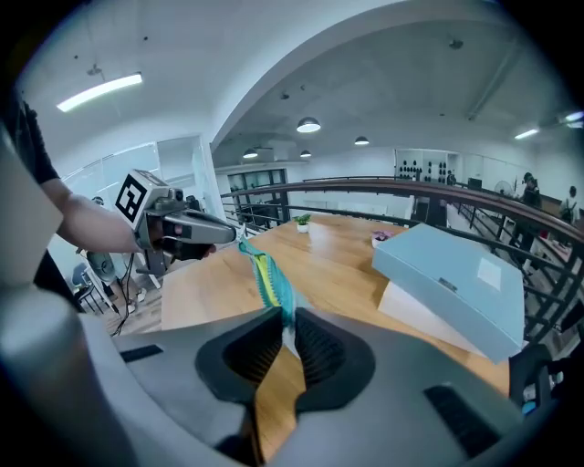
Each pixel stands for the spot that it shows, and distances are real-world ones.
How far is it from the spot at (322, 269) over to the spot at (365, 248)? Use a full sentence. The spot at (322, 269) and the spot at (365, 248) are 20.3 cm apart.
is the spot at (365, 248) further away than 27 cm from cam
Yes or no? Yes
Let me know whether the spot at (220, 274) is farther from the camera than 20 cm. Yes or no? Yes
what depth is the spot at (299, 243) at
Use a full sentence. From the viewpoint of this photo, the spot at (299, 243) is 58.6 cm away.
